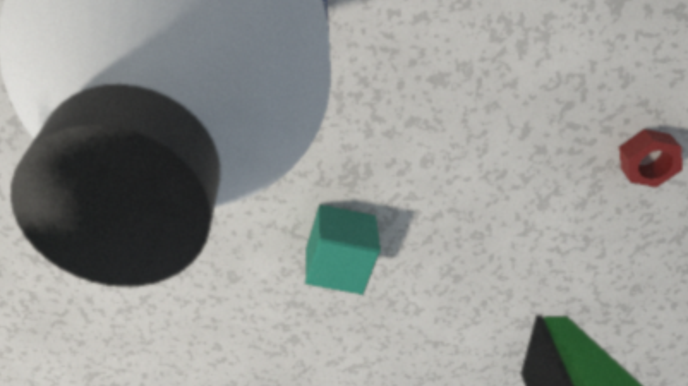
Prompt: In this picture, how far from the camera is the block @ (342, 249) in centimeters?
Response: 27.3 centimeters

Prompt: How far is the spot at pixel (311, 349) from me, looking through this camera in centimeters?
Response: 34.0 centimeters

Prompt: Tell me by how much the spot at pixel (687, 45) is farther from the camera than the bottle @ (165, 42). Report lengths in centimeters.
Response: 14.7 centimeters

